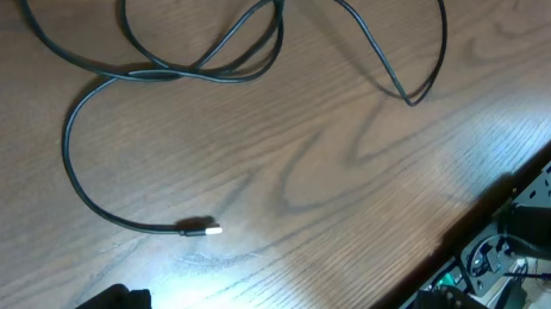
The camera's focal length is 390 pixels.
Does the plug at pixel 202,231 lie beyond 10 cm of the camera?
Yep

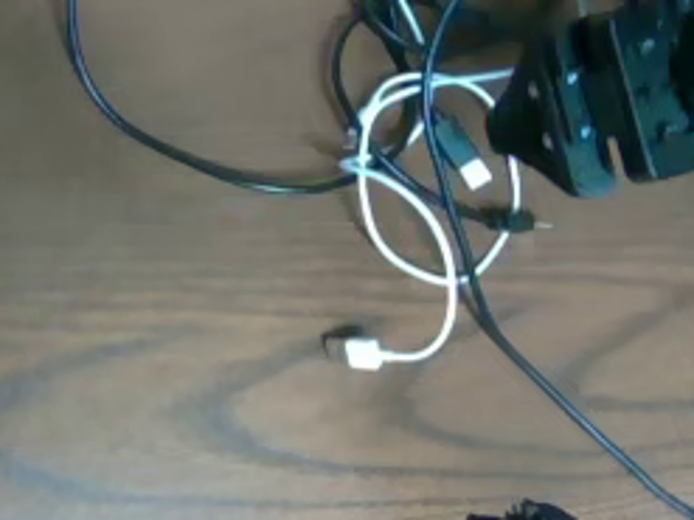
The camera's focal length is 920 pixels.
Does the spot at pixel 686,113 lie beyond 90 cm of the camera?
Nope

